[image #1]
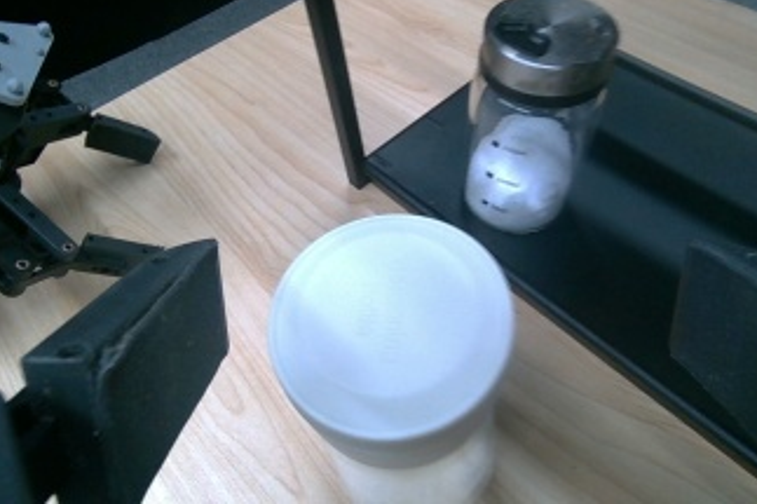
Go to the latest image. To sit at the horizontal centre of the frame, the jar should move left.
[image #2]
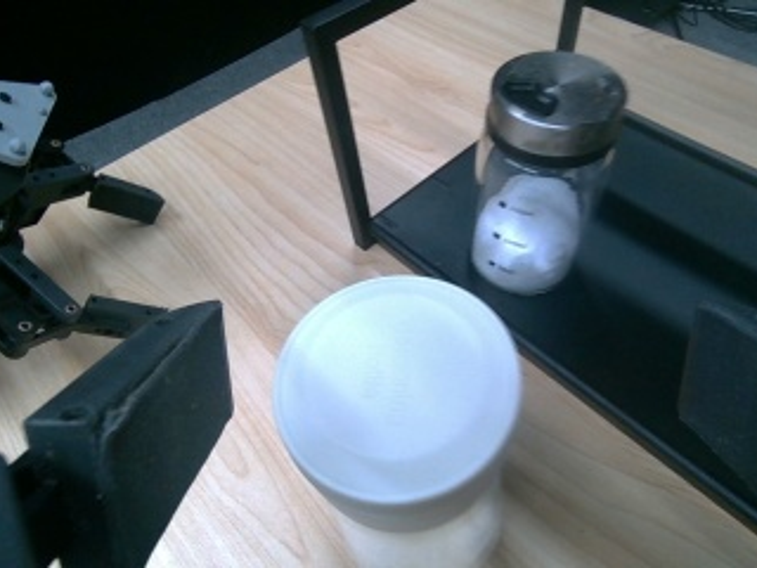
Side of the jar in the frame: right.
